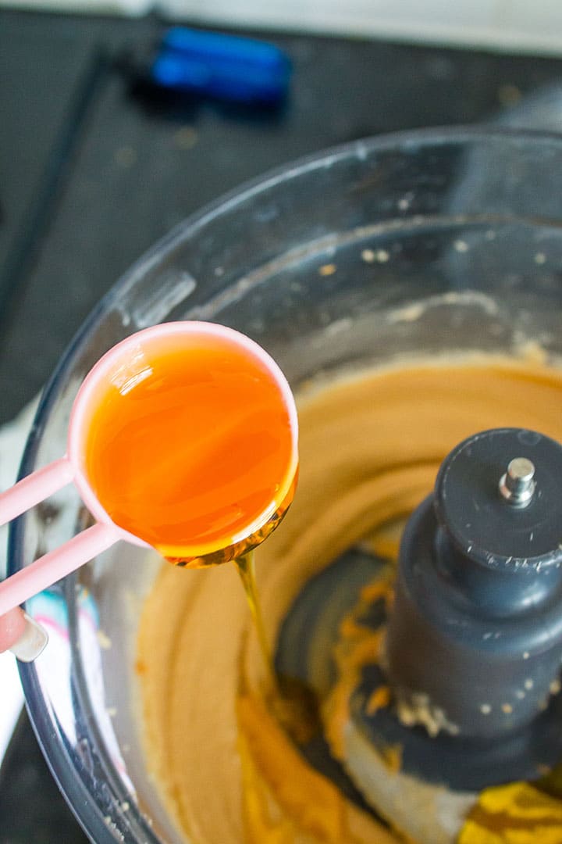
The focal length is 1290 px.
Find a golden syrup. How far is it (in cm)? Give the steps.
Position in the image: (193, 451)
Endpoints: (176, 341), (214, 563)
Apparent size = √((214 - 176)² + (563 - 341)²) = 225 px
True size ≈ 5.7 cm
Depth = focal length × true size / apparent size = 1290 × 5.7 / 225 = 32.7 cm
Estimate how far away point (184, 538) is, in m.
0.32
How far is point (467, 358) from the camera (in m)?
0.43
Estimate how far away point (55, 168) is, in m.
0.48
